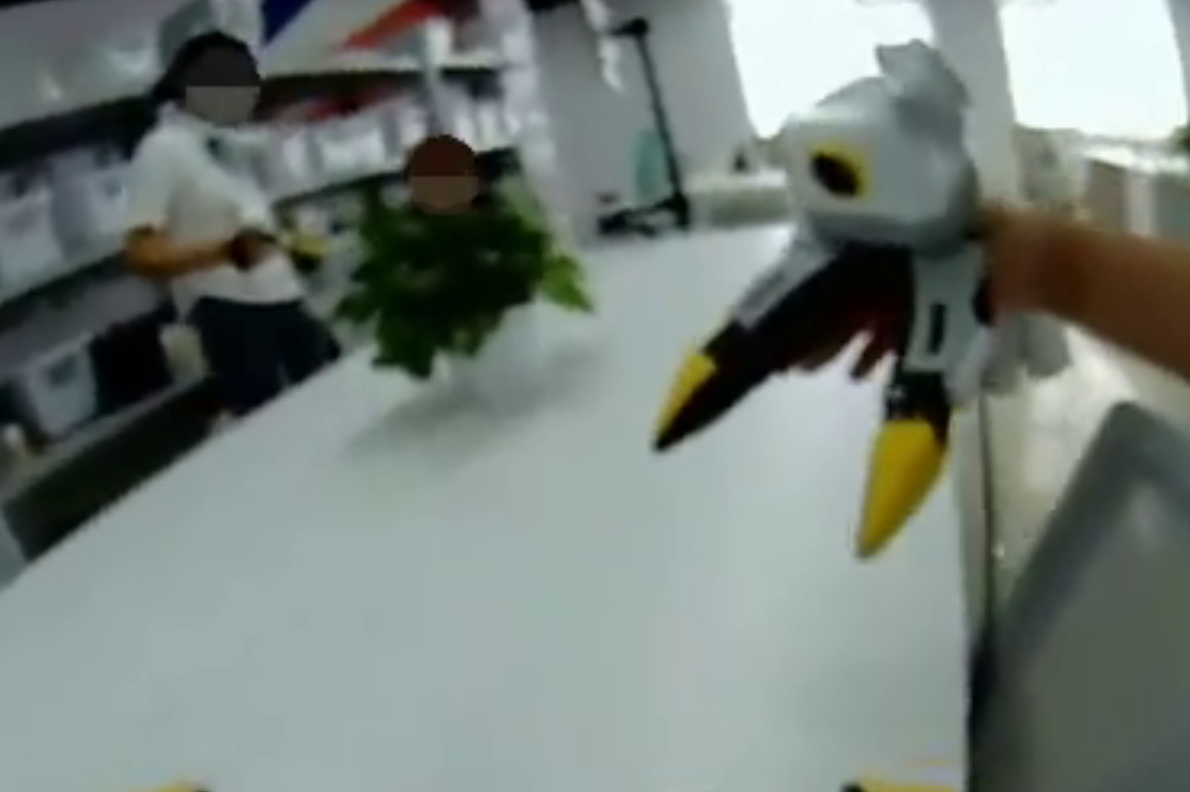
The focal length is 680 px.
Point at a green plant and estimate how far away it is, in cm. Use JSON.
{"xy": [437, 280], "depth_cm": 84.9}
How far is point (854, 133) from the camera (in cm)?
20.6
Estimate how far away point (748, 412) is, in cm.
75.0
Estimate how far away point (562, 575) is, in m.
0.565
